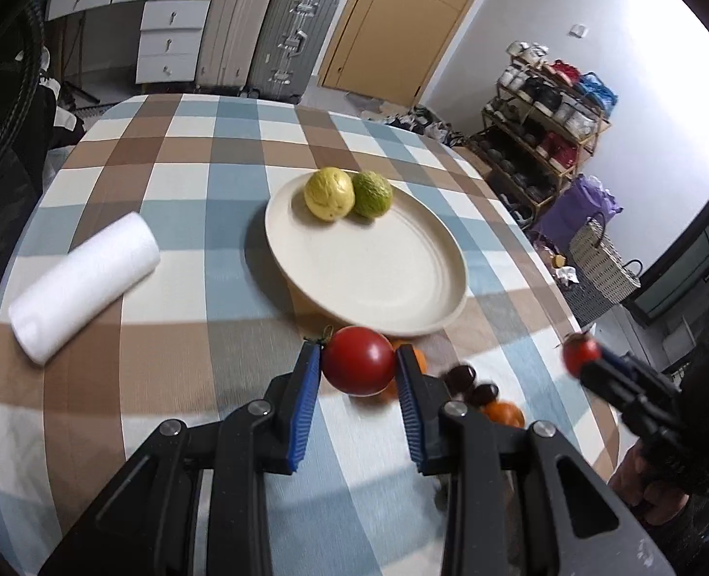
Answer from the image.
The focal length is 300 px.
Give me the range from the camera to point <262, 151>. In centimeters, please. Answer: Somewhere near 32.8 centimeters.
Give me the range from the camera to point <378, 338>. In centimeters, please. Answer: Somewhere near 12.1 centimeters.
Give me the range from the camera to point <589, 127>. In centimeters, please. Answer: Somewhere near 96.3 centimeters.
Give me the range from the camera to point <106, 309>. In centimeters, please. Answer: Somewhere near 15.8 centimeters.
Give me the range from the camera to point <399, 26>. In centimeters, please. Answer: Somewhere near 156.9 centimeters.
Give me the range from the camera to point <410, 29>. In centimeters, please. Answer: Somewhere near 161.3 centimeters.
